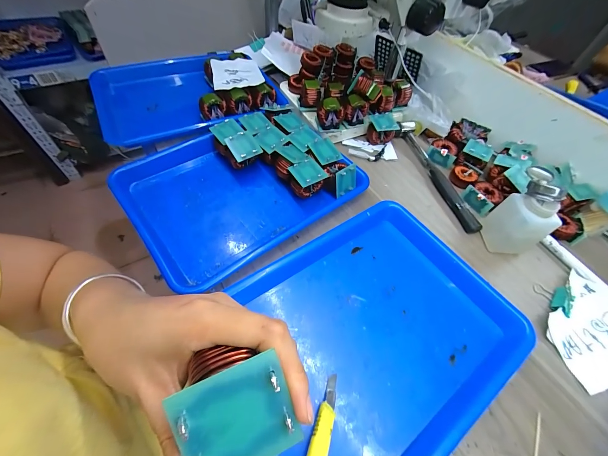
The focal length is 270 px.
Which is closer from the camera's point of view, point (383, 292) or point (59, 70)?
point (383, 292)

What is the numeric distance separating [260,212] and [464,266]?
0.970 feet

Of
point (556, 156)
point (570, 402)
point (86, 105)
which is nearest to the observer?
point (570, 402)

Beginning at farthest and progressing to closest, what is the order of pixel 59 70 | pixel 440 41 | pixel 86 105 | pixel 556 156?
1. pixel 86 105
2. pixel 59 70
3. pixel 440 41
4. pixel 556 156

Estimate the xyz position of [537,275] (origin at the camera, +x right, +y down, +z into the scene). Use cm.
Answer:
(34.5, 6.9, 40.3)

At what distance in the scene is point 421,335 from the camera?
33.2cm

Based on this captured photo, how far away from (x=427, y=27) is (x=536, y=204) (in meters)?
0.342

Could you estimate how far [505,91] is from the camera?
50.5cm

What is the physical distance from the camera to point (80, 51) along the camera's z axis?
1097 mm

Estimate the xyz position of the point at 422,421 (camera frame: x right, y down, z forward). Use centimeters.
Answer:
(12.1, 19.8, 27.9)

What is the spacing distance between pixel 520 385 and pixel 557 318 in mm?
112

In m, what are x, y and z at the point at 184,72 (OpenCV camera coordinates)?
(-0.277, -0.360, 0.627)

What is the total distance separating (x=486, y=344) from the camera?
0.323 m

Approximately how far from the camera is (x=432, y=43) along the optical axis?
57.8 cm

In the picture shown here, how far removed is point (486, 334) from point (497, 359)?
0.029m

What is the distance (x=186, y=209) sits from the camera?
411 millimetres

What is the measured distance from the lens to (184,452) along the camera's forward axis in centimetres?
10.6

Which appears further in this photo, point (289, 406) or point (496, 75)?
point (496, 75)

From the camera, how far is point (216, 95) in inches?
19.72

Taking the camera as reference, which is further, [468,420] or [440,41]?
[440,41]

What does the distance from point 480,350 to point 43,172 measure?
179.2 centimetres

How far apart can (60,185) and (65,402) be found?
5.297 feet

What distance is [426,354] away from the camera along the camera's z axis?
1.048ft
